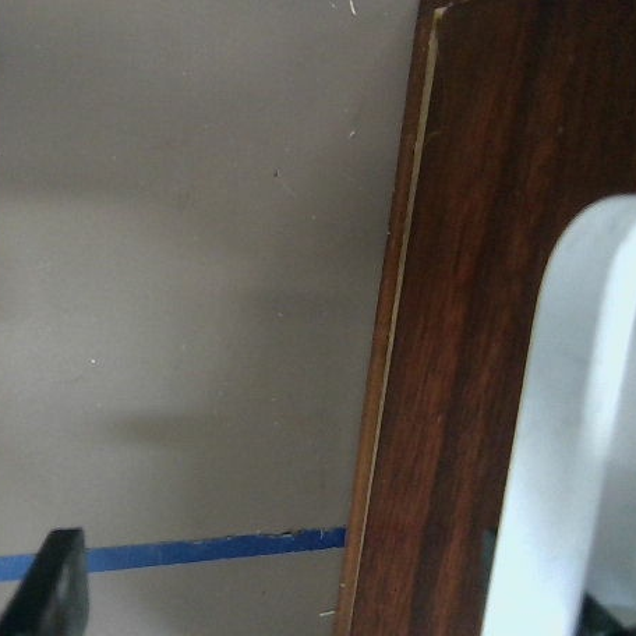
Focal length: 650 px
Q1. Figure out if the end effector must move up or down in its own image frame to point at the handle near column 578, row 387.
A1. Up.

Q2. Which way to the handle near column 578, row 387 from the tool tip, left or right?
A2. Right.

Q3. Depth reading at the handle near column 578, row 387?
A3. Around 124mm.

